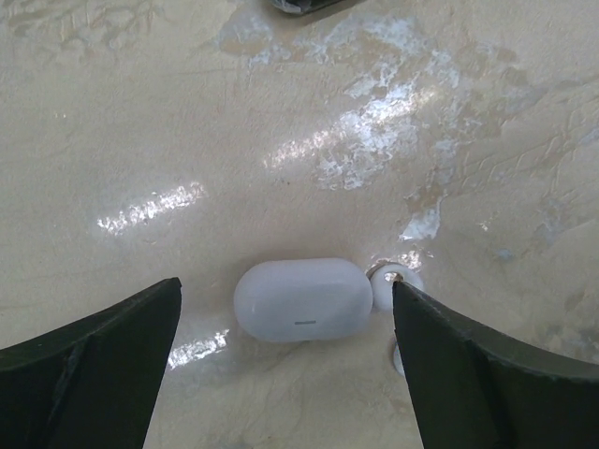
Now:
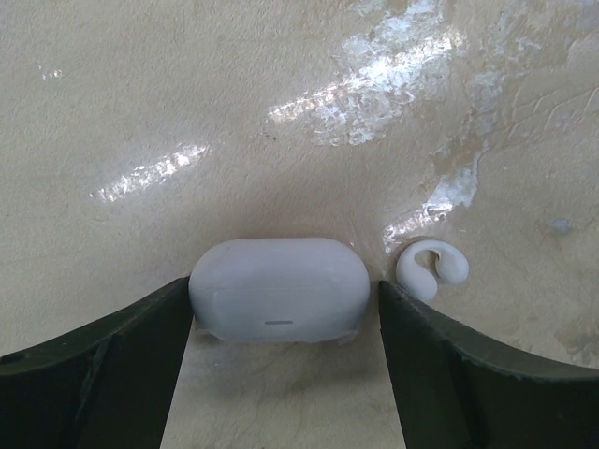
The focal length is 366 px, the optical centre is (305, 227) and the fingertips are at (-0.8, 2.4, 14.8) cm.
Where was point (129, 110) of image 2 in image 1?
[179, 159]
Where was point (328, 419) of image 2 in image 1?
[324, 412]
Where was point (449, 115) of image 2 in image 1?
[418, 169]
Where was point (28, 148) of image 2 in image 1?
[99, 185]
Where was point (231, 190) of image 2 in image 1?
[254, 221]
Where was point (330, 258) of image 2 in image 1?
[344, 273]
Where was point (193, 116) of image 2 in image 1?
[227, 165]
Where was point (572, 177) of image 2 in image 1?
[509, 217]
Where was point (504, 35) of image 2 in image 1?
[456, 115]
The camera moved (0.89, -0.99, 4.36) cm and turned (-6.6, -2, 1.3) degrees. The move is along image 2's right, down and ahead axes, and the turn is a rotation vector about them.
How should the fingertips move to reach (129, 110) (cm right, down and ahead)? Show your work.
Same point in image 1: (179, 159)
Lens distortion: small
Corrected for the turn = (179, 159) rotated by (6.6, 2, -1.3) degrees = (188, 118)
Disparity in x = 188 - 129 = 59 px
Pixels from centre = 188 - 305 = -117 px
Depth = (focal length * move right - pixels from centre * move ahead) / disparity = (366 * 0.89 - (-117) * 4.36) / 59 = (325.74 - (-510.12)) / 59 = 835.86 / 59 = 14.2 cm
Right of the camera = (x - centre x) * depth / focal length = (129 - 305) * 14.2 / 366 = -6.8 cm
Down from the camera = (y - centre y) * depth / focal length = (110 - 227) * 14.2 / 366 = -4.5 cm
From the fingertips = (right, down, depth) - fingertips = (-6.8, -4.5, 14.2) - (-0.8, 2.4, 14.8) = (-6.0, -6.9, -0.6) cm
Between the fingers? no
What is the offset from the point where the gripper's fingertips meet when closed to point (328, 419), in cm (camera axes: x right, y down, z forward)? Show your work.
Same point in image 1: (324, 412)
Lens distortion: small
Corrected for the turn = (324, 412) rotated by (6.6, 2, -1.3) degrees = (339, 362)
Disparity in y = 362 - 419 = -57 px
Pixels from centre = 362 - 227 = 135 px
Depth = (focal length * move down - pixels from centre * move ahead) / disparity = (366 * (-0.99) - 135 * 4.36) / (-57) = (-362.34 - 588.6) / (-57) = -950.94 / (-57) = 16.7 cm
Right of the camera = (x - centre x) * depth / focal length = (328 - 305) * 16.7 / 366 = 1.0 cm
Down from the camera = (y - centre y) * depth / focal length = (419 - 227) * 16.7 / 366 = 8.8 cm
From the fingertips = (right, down, depth) - fingertips = (1.0, 8.8, 16.7) - (-0.8, 2.4, 14.8) = (1.8, 6.4, 1.9) cm
Between the fingers? no
